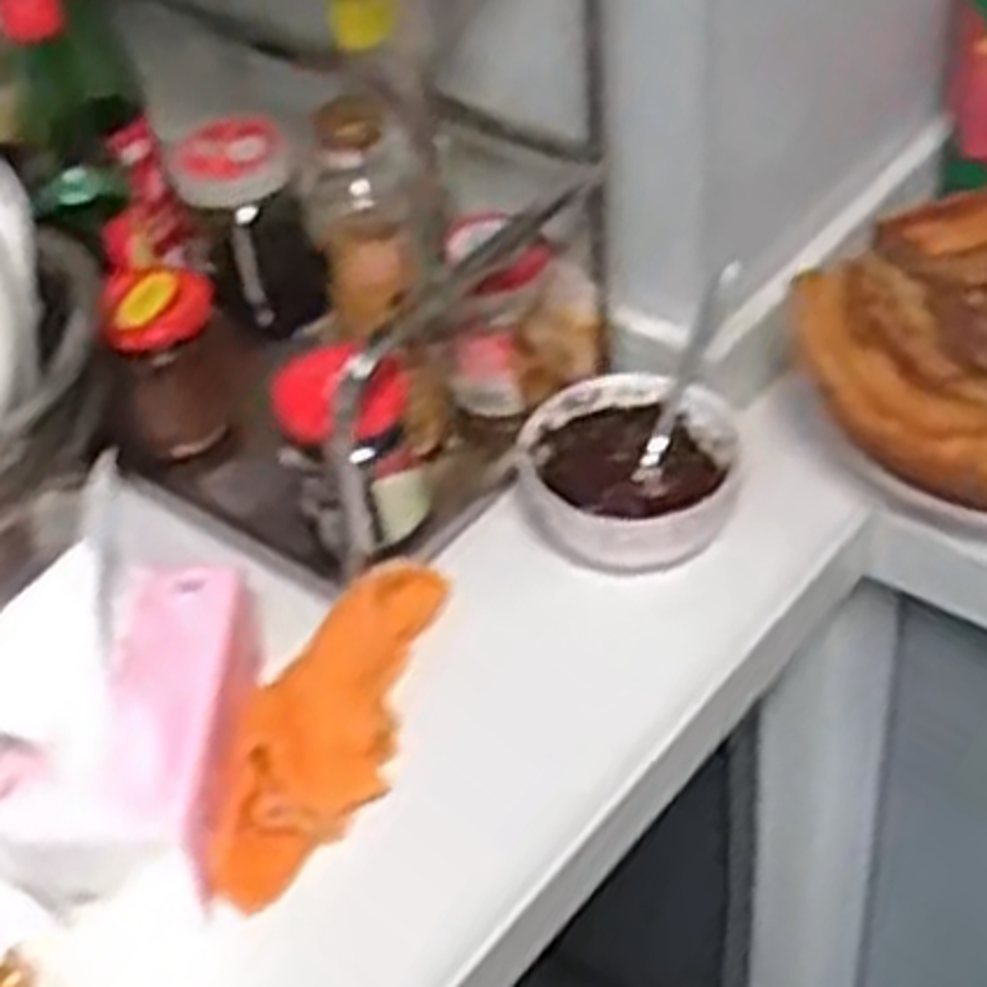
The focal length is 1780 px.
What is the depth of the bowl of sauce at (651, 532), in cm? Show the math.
Edge pixels: (518, 472), (744, 472)
Real span ≈ 12.0 cm
Apparent span = 744 - 518 = 226 px
Distance = focal length × real span / apparent span = 1780 × 12.0 / 226 = 94.5 cm
